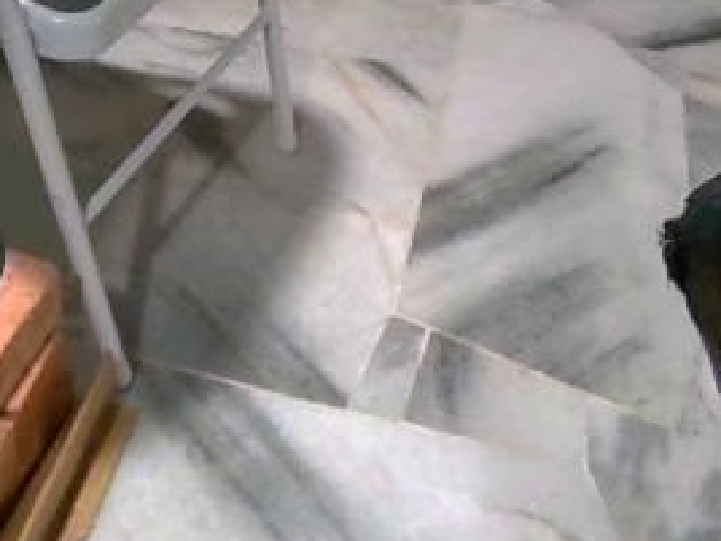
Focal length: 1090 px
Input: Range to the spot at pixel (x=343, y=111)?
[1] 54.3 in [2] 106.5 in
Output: 1
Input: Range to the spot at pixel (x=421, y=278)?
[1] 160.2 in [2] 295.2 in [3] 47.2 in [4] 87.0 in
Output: 3
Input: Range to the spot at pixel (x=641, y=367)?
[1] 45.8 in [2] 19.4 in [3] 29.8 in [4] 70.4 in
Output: 1
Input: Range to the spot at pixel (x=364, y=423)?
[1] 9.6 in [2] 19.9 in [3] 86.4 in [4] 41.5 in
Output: 4
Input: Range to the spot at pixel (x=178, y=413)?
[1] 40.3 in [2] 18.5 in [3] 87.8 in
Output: 1
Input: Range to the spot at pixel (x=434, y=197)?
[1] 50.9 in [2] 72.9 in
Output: 1
